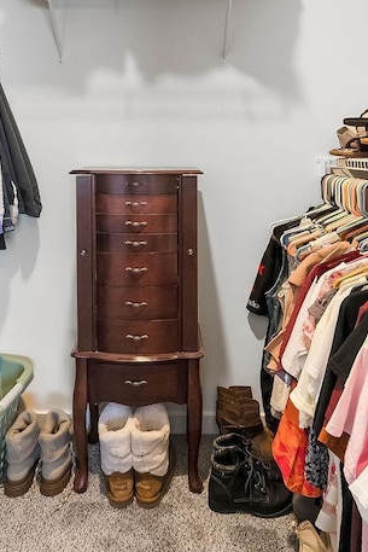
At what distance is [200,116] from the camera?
6.68ft

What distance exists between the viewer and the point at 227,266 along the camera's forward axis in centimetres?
215

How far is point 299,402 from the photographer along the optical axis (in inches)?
48.6

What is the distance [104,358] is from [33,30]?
1281 mm

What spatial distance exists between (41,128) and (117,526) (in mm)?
1419

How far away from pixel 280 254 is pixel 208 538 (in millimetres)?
962

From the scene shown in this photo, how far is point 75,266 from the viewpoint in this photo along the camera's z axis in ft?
6.94

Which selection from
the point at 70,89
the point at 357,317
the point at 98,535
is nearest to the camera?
the point at 357,317

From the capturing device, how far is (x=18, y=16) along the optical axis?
1.93 m

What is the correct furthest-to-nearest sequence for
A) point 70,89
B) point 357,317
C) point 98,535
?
point 70,89
point 98,535
point 357,317

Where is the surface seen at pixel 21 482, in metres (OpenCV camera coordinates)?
(-0.55, 0.68, 1.81)

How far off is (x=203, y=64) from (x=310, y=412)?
1.38m

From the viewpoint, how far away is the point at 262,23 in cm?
199

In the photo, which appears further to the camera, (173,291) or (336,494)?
(173,291)

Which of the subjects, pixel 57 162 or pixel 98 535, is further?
pixel 57 162

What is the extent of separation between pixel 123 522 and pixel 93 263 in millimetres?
798

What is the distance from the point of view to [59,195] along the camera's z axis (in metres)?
2.06

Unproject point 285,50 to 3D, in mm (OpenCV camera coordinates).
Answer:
(395, -888, 2012)

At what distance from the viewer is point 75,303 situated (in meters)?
2.15

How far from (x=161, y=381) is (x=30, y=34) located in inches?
54.9

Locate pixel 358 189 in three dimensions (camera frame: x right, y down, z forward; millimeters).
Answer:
(530, -272, 1630)

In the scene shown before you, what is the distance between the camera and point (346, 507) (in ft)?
3.68

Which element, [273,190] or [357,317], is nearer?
[357,317]
